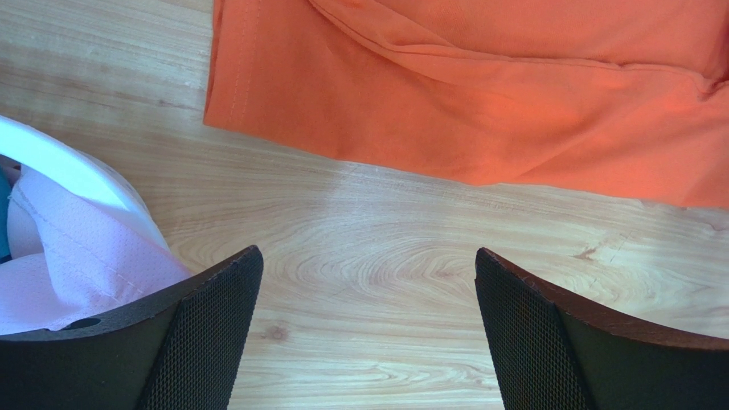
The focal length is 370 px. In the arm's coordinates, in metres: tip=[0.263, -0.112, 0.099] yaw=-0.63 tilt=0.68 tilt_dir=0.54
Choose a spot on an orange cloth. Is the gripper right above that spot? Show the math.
Orange cloth: pixel (560, 93)
Where the gripper would land: (325, 203)
Gap right in the image ≈ 0.162 m
Gap up in the image ≈ 0.070 m
Image right, in the arm's axes = (cos(yaw), sin(yaw)) = (cos(-0.63), sin(-0.63)) = (0.808, -0.589)
Image up, in the arm's axes = (-sin(yaw), cos(yaw)) = (0.589, 0.808)
Move = gap right * image right + gap up * image up = 0.162 * (0.808, -0.589) + 0.070 * (0.589, 0.808) = (0.172, -0.039) m
Goal = tip + move = (0.263, -0.112) + (0.172, -0.039) = (0.435, -0.151) m
Length of the move = sqrt(0.172^2 + (-0.039)^2) = 0.176 m
Lined up (within 0.02 m)? 0.176 >= 0.02, so no
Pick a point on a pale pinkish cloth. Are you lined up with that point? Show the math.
Pale pinkish cloth: pixel (84, 266)
Where the gripper would land: (325, 203)
Gap right in the image ≈ -0.093 m
Gap up in the image ≈ 0.010 m, ignoring height (the point only appears below the landing spot because of the viewpoint)
Image right, in the arm's axes = (cos(yaw), sin(yaw)) = (cos(-0.63), sin(-0.63)) = (0.808, -0.589)
Image up, in the arm's axes = (-sin(yaw), cos(yaw)) = (0.589, 0.808)
Move = gap right * image right + gap up * image up = -0.093 * (0.808, -0.589) + 0.010 * (0.589, 0.808) = (-0.069, 0.063) m
Goal = tip + move = (0.263, -0.112) + (-0.069, 0.063) = (0.194, -0.049) m
Length of the move = sqrt((-0.069)^2 + 0.063^2) = 0.093 m
Lined up (within 0.02 m)? 0.093 >= 0.02, so no
